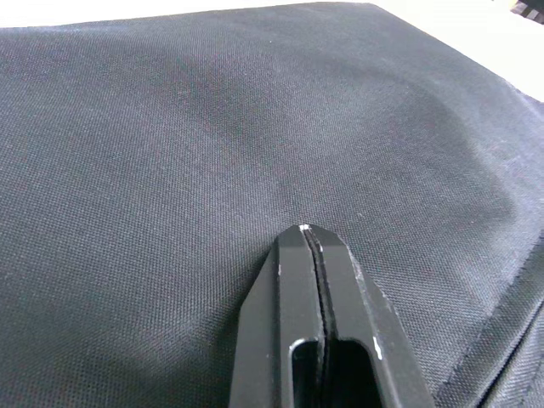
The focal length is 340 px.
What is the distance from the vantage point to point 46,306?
0.07 m

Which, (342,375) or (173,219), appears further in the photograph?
(173,219)

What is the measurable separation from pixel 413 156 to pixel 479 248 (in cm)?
4.0

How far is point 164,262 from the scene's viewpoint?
8.1 cm

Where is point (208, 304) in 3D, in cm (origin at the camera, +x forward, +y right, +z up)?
(7.8, -1.5, -2.4)

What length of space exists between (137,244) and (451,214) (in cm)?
10.0

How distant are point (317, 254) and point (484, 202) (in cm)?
8.0

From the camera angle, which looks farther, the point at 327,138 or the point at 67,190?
the point at 327,138

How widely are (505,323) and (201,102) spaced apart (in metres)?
0.12

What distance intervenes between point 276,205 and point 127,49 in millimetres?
79

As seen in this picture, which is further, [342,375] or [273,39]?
[273,39]

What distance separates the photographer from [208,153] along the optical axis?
106 mm

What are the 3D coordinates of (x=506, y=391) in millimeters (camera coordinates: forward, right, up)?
(81, 57, -46)

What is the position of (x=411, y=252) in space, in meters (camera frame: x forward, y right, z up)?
(0.100, 0.042, -0.015)

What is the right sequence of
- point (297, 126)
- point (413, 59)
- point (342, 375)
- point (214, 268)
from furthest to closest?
point (413, 59), point (297, 126), point (214, 268), point (342, 375)

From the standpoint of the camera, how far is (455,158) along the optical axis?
0.13 m

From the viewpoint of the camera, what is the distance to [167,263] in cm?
8.1

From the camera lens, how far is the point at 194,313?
7.6 centimetres

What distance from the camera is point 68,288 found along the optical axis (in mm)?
73

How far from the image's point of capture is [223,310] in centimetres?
7.8

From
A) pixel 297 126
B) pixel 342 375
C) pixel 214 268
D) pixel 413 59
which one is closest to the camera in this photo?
pixel 342 375

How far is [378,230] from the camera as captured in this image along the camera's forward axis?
0.340 feet

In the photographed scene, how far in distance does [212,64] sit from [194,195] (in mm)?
58
